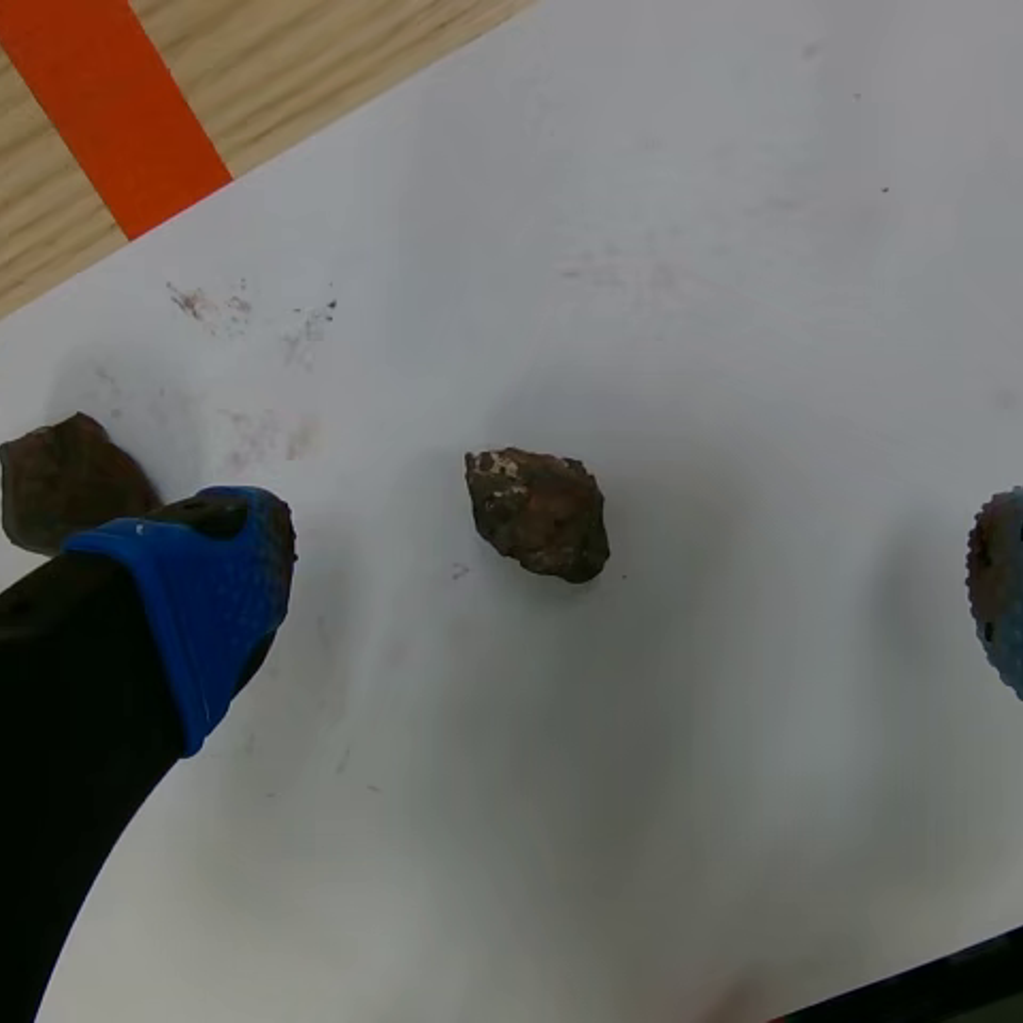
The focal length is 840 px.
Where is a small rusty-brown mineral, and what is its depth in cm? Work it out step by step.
Pixel: (538, 501)
Edges: (476, 524), (603, 508)
Span in pixels = sqrt((603 - 476)^2 + (524 - 508)^2) = 128 px
True span: about 2.0 cm
Depth = focal length * true span / span in pixels = 840 * 2.0 / 128 = 13.1 cm
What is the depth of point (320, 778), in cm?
17.0
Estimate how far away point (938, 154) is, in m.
0.131
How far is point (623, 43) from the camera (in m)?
0.125
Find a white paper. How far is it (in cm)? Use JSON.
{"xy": [747, 256], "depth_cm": 13.6}
